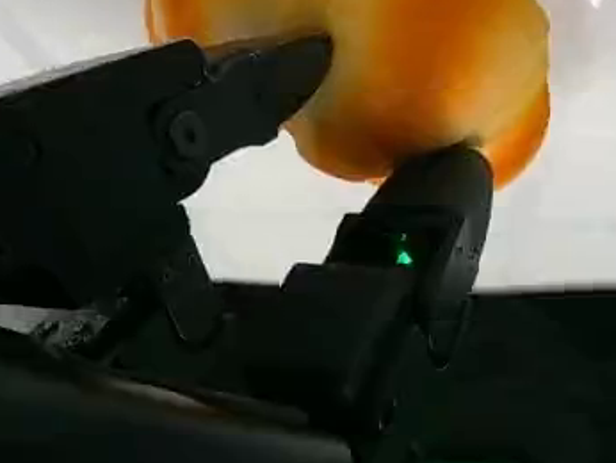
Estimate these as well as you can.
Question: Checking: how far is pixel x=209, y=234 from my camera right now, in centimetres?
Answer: 37.6 centimetres.

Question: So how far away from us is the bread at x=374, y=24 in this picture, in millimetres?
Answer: 139 millimetres.

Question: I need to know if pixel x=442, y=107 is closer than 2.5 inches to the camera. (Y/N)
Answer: N.

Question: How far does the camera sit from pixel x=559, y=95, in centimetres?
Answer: 21.7 centimetres.

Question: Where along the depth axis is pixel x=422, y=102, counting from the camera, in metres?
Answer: 0.142 metres.

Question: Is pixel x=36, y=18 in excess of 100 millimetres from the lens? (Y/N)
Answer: Y.

